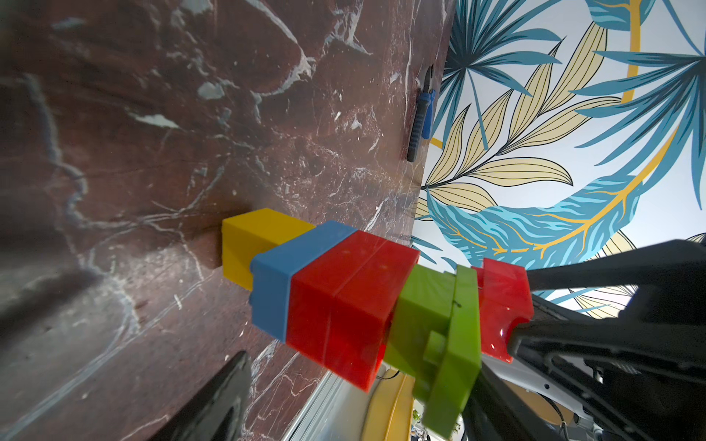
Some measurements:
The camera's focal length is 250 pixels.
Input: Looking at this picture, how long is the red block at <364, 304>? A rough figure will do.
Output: Around 63 mm long.
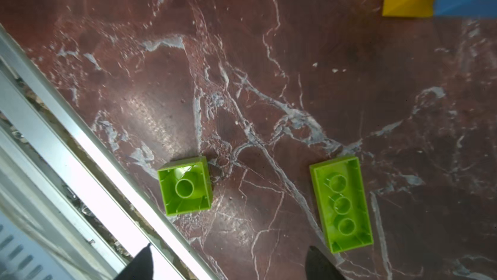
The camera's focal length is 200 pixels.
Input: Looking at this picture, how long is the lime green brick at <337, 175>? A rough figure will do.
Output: Around 66 mm long.
